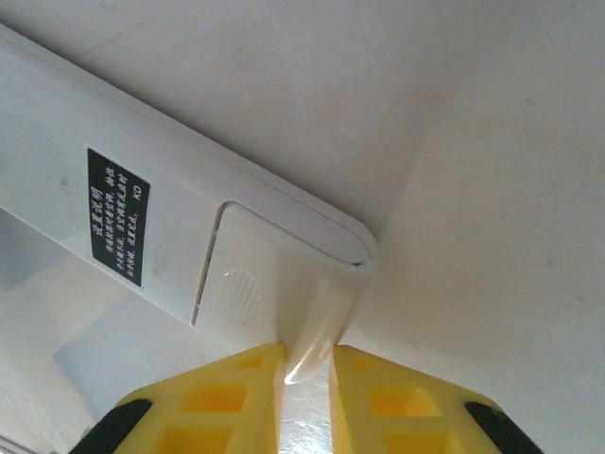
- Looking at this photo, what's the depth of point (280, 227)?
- 0.077m, roughly.
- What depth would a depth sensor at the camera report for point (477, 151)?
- I'd say 0.066m.
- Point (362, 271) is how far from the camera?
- Point (362, 271) sits about 0.077m away.
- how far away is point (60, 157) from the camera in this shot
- I'd estimate 0.089m.
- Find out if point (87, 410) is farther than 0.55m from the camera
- No.
